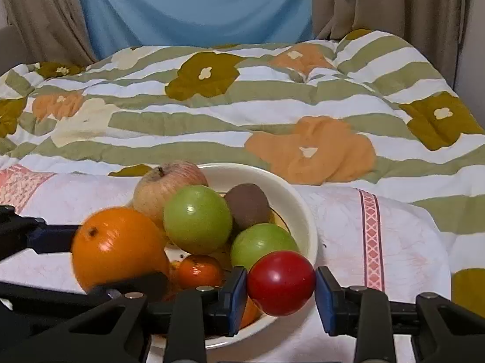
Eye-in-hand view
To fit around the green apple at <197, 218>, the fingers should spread 5 cm.
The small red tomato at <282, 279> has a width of 3 cm.
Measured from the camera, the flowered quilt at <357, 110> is 73 cm away.
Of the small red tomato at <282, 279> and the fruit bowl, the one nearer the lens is the small red tomato.
